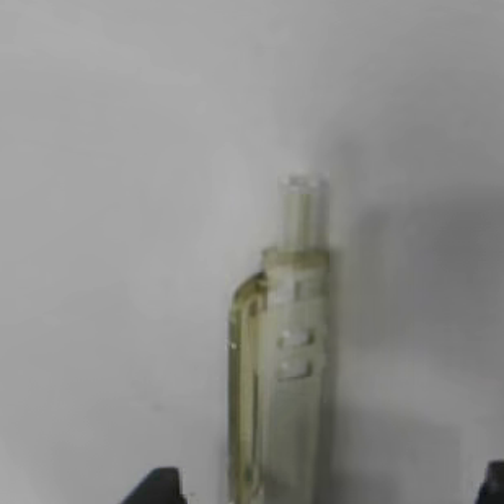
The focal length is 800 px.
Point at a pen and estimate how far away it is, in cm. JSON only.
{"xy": [279, 496], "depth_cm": 13.0}
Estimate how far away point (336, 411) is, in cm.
13.5
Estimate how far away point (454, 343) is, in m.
0.129
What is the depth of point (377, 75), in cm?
12.0
